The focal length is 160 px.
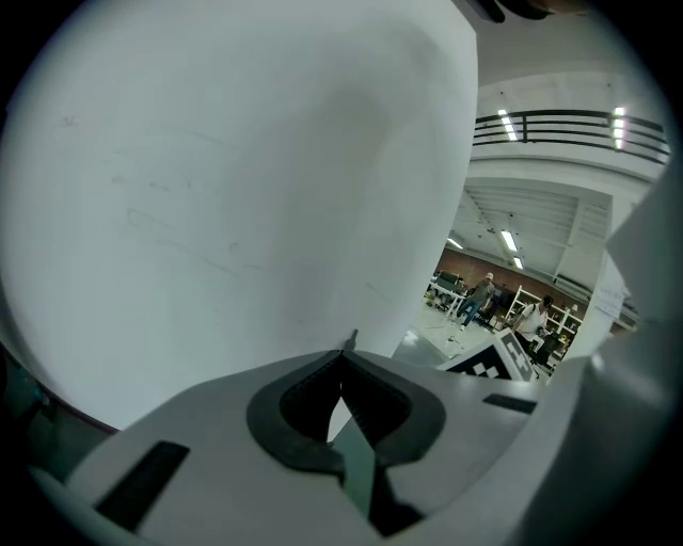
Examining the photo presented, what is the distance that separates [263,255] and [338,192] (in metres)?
0.12

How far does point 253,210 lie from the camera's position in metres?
0.15

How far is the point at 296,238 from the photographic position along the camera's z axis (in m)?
0.18

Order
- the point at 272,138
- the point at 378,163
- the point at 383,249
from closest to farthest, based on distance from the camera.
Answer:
the point at 272,138 → the point at 378,163 → the point at 383,249

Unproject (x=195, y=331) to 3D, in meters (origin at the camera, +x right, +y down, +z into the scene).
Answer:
(-0.193, 0.079, 0.167)

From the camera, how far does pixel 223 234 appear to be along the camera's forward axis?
149 millimetres

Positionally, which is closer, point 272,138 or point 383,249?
point 272,138

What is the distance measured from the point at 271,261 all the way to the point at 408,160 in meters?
0.24

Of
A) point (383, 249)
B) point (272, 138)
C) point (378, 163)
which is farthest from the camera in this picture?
point (383, 249)

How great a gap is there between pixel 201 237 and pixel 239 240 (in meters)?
0.04

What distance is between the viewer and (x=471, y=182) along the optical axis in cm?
196.1

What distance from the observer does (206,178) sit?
0.403 feet

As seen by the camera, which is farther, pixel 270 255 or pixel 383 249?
pixel 383 249

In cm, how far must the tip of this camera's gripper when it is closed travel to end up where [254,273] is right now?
13.8

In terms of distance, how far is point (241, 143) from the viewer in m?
0.12

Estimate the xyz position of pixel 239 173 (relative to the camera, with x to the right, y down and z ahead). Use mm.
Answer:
(-103, -102, 135)

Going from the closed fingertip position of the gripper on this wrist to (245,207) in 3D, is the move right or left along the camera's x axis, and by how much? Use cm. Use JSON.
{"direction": "left", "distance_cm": 10.7}

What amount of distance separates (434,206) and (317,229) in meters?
0.23

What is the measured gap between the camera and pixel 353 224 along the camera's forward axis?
0.21 m

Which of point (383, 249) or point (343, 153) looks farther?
point (383, 249)

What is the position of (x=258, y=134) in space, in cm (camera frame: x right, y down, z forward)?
(-8.4, -14.4, 12.7)

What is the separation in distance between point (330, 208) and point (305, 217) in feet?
0.10

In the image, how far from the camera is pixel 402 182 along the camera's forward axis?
0.21m

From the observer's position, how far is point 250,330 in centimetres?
20.0

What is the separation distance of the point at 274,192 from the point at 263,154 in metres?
0.04

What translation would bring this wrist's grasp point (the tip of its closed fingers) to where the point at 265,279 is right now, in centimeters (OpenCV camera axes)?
(-9.9, -4.4, 7.6)
